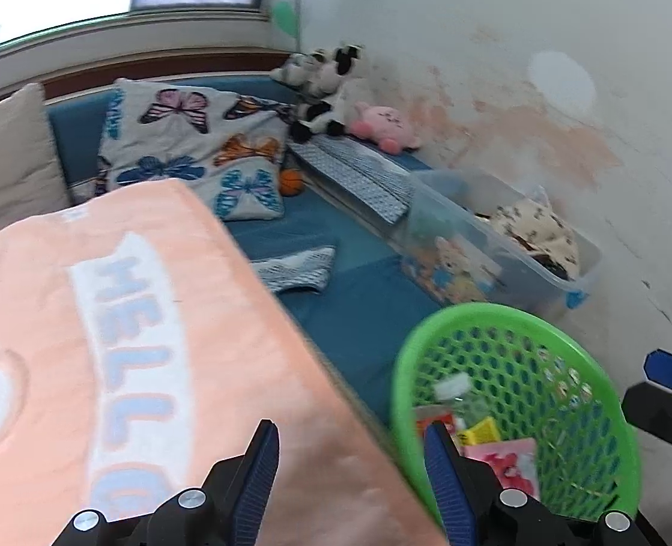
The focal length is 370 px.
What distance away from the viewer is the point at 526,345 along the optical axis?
36.1cm

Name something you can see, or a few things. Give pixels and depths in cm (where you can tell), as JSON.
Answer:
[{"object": "broad peach blanket", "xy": [50, 408], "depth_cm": 19.0}, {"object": "clear bottle", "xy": [454, 393]}]

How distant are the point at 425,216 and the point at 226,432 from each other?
27.27 inches

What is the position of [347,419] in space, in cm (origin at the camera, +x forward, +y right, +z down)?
(23.1, 0.7, 9.6)

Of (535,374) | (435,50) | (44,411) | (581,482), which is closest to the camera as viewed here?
(44,411)

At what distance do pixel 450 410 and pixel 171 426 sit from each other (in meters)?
0.26

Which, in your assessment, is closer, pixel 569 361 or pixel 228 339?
pixel 228 339

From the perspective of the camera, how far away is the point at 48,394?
0.20 meters

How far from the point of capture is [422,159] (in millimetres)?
1135

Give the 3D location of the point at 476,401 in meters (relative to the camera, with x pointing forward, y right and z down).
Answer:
(0.351, 0.149, 0.131)

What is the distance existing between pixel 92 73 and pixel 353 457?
1475mm

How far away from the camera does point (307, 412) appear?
0.23 metres

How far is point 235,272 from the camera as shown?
1.103 feet

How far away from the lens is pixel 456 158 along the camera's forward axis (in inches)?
40.40

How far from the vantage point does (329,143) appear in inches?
45.42

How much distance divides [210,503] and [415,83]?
1.23m

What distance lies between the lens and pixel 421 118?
1091 mm

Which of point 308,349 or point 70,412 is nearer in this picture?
point 70,412
